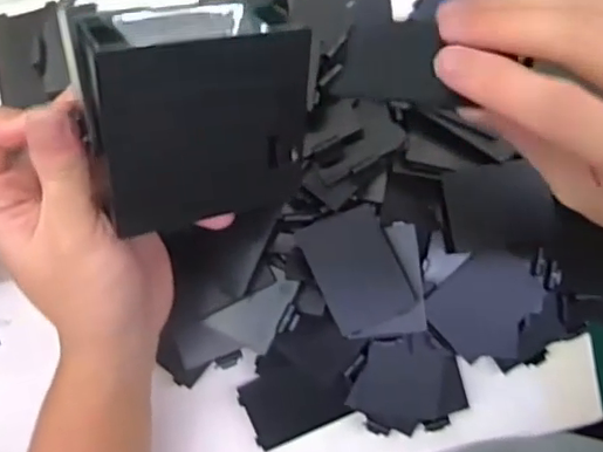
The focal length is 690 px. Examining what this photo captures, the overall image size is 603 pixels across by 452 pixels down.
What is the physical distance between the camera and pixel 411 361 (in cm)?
39.7

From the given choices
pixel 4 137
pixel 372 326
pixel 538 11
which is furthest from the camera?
pixel 372 326

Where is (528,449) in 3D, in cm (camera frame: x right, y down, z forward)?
(13.4, 13.2, 39.7)

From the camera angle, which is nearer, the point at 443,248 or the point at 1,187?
the point at 1,187

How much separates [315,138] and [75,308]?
0.16 metres

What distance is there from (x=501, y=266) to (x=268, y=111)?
0.18m

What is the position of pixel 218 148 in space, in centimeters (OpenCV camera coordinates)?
(-3.4, -3.2, 28.6)

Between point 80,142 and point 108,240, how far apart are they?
0.142 feet

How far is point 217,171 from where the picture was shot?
0.949 ft

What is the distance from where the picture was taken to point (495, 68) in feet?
0.72

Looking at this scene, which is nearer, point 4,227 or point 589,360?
point 4,227

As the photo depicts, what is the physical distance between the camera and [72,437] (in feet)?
1.07

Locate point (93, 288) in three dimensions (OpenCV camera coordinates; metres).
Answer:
(-0.086, 0.026, 0.284)

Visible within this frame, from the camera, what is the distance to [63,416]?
0.32 metres

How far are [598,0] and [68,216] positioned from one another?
20.7cm

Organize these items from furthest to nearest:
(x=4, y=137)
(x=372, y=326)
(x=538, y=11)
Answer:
1. (x=372, y=326)
2. (x=4, y=137)
3. (x=538, y=11)

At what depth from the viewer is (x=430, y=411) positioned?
0.40 m

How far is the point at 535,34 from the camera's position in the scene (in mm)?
219

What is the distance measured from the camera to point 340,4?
0.40 meters

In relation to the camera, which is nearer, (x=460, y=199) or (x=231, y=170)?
(x=231, y=170)

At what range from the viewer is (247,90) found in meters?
0.28

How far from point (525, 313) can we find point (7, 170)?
0.28 meters

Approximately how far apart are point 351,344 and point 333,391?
1.21 inches
